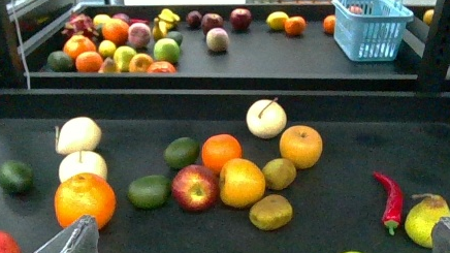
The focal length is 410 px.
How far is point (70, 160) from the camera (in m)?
0.74
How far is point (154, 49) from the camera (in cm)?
134.6
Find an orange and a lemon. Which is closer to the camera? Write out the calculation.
Orange: pixel (85, 193), depth: about 63.4 cm
Lemon: pixel (277, 20), depth: about 166.2 cm
Compare the depths: 63.4 < 166.2
Closer: orange
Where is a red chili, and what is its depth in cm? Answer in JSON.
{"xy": [391, 219], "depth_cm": 67.1}
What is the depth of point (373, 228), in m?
0.68
